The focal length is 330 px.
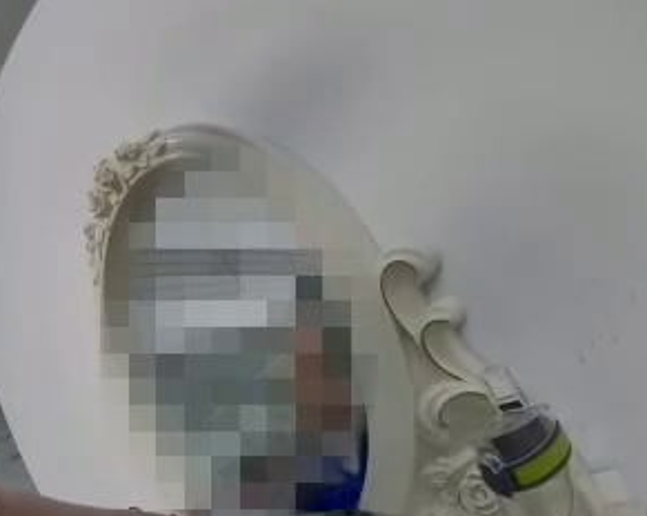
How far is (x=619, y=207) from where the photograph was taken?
9.32 inches

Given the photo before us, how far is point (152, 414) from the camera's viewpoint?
0.53 m

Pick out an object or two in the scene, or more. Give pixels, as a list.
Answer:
- small clear bottle (525,459)

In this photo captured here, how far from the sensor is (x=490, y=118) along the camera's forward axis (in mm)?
280

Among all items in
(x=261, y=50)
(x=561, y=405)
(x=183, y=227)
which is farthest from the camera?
(x=183, y=227)

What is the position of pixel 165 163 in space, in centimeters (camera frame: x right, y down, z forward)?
(-21.5, -13.6, 45.9)

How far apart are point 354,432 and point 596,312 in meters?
0.27

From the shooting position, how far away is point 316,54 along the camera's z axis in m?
0.35

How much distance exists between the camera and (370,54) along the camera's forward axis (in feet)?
1.07

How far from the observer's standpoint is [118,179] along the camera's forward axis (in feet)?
1.63

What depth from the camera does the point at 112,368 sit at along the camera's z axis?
0.54 metres

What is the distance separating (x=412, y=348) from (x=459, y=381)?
5.1cm

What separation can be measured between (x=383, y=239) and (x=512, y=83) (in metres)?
0.18

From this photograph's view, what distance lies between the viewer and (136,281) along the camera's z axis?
0.56 meters

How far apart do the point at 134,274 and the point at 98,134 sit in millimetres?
267

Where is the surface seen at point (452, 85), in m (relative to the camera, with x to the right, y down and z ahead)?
(0.112, -0.160, 0.292)

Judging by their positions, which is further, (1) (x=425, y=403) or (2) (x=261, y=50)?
(2) (x=261, y=50)
